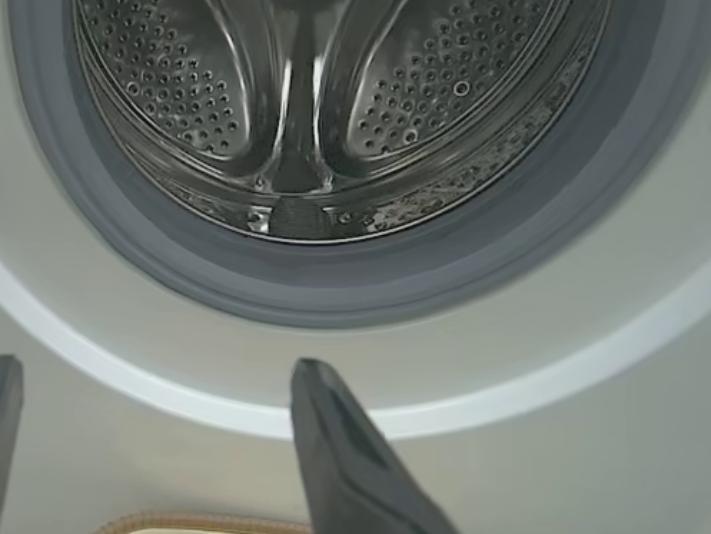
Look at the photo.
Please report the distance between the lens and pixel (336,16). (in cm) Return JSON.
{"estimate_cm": 65.2}
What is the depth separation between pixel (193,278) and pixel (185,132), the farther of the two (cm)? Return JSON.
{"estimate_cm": 26.9}
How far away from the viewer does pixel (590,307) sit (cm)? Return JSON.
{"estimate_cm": 43.4}
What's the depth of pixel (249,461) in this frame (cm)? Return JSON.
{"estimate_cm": 46.2}
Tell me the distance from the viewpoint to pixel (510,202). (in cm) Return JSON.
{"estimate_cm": 41.4}
